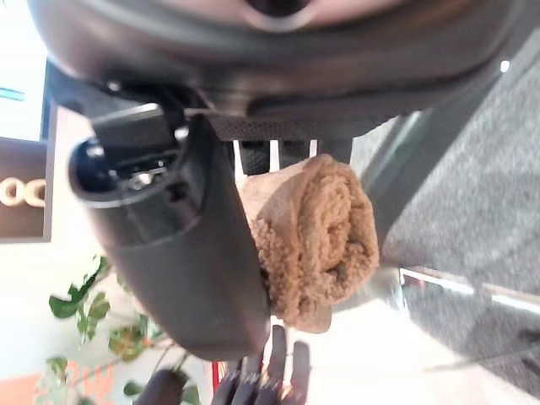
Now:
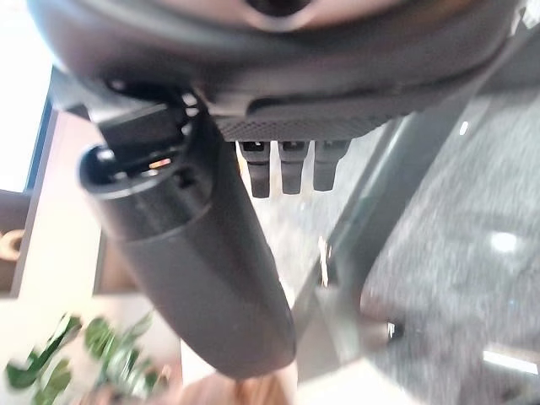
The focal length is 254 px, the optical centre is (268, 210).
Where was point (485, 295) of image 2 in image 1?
[515, 243]
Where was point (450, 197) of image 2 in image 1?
[492, 139]
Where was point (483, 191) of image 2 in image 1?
[531, 132]
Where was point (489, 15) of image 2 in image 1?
on the gripper
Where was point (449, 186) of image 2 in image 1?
[493, 126]
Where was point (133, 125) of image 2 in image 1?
on the gripper
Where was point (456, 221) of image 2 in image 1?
[495, 166]
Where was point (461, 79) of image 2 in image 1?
on the gripper
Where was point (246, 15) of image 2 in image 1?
on the gripper
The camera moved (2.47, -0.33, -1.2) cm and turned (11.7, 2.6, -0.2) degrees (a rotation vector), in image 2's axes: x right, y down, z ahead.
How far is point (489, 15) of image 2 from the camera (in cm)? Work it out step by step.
In image 1: it moves with the camera, so can't triangulate
Depth ≈ 4.4 cm
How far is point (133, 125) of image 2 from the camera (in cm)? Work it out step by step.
In image 1: it moves with the camera, so can't triangulate
Depth ≈ 5.5 cm
